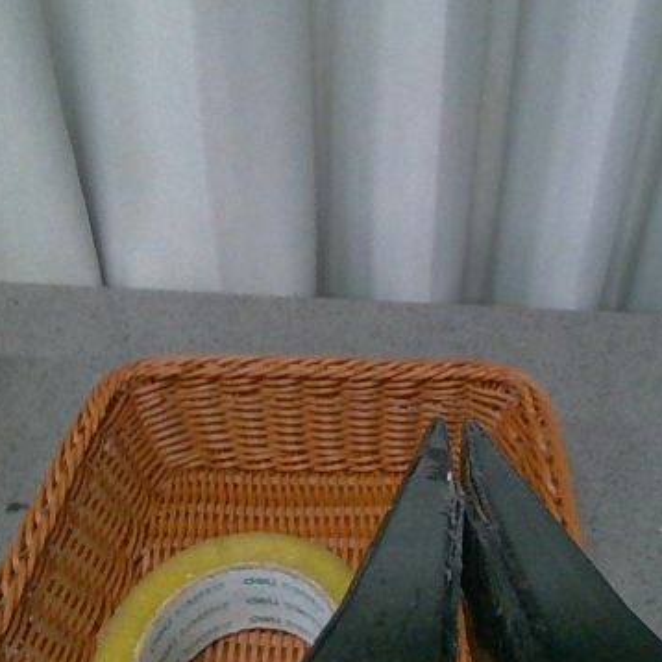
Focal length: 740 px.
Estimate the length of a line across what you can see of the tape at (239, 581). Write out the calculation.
Physical span ~ 10.0 cm
Edges: (92, 660), (339, 559)
Span in pixels = sqrt((339 - 92)**2 + (660 - 559)**2) = 267 px
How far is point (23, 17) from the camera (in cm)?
47.3
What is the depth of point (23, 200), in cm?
54.5
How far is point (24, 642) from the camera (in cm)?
29.3
